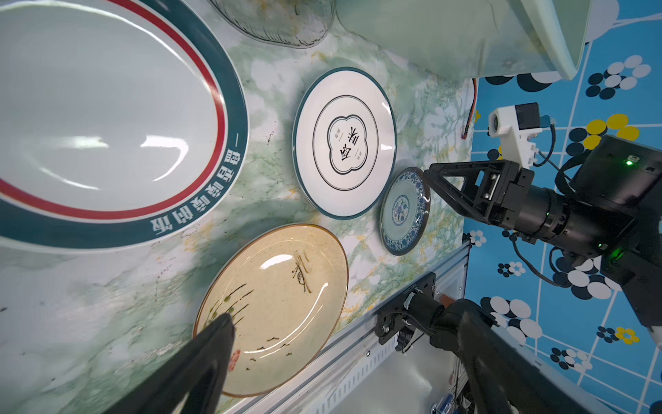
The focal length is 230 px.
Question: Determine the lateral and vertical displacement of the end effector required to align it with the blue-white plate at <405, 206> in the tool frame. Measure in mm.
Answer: Right: 123 millimeters and down: 130 millimeters

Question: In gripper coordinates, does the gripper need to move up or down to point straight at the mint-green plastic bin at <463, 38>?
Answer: Up

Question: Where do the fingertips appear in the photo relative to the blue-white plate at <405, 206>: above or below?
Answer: Below

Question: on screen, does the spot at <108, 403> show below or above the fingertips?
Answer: Below

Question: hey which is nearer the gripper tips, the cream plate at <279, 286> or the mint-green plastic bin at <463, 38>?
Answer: The cream plate

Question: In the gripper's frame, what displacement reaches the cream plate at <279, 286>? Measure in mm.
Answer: Left: 75 millimeters, down: 130 millimeters and forward: 139 millimeters

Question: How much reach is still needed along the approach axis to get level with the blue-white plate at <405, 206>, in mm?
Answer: 325 millimeters

